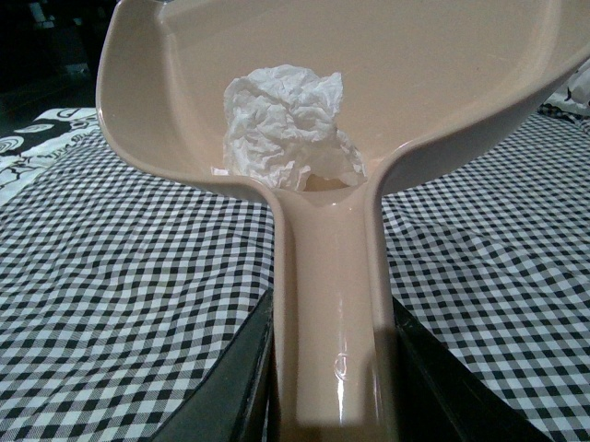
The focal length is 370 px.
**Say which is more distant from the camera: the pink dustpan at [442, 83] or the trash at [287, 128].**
the pink dustpan

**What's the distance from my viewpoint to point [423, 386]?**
7.0 centimetres

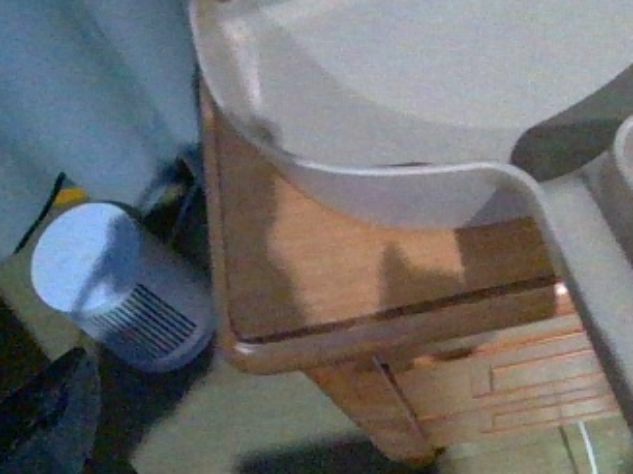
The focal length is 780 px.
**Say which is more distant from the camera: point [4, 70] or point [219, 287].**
point [4, 70]

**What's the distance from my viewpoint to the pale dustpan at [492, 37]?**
33.5 centimetres

